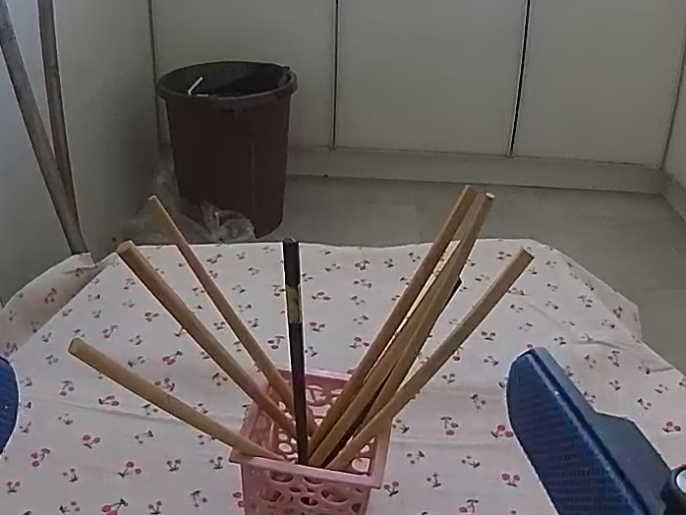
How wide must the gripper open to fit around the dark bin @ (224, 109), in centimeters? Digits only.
21.5
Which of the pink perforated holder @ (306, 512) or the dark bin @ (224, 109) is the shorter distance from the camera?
pink perforated holder
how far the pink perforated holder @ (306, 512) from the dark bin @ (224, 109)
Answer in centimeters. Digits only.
81.1
